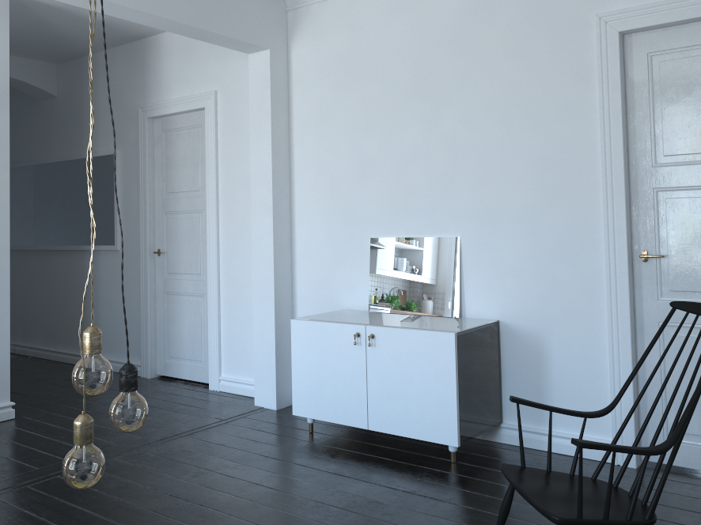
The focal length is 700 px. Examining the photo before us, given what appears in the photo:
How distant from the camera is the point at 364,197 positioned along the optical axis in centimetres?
484

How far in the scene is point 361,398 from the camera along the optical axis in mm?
4241

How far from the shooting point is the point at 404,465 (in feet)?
13.0

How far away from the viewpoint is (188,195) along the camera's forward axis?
19.9 feet

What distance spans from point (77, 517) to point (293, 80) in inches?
128

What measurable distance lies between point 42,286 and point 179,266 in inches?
87.2

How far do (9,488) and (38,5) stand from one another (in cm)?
358

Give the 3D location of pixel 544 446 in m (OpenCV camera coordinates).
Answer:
(1.12, 1.05, 4.13)

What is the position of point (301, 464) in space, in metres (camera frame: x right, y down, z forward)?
(-0.27, 1.12, 4.02)

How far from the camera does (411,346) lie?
13.1 ft

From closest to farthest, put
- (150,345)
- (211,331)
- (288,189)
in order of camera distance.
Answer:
(288,189), (211,331), (150,345)

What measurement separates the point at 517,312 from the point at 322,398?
131 cm

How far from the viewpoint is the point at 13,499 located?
3.62 metres

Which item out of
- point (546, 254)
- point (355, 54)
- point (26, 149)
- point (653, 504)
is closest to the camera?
point (653, 504)

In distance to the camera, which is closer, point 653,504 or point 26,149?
point 653,504

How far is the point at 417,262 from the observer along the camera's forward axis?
458 centimetres

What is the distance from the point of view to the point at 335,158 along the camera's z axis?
16.3 feet

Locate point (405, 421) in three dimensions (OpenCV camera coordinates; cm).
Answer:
(31, 90, 406)

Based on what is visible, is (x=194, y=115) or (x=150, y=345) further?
(x=150, y=345)

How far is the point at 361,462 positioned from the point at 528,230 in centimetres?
164

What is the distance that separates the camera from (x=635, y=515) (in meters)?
2.41

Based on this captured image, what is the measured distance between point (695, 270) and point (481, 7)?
77.9 inches

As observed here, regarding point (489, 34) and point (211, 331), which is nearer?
point (489, 34)
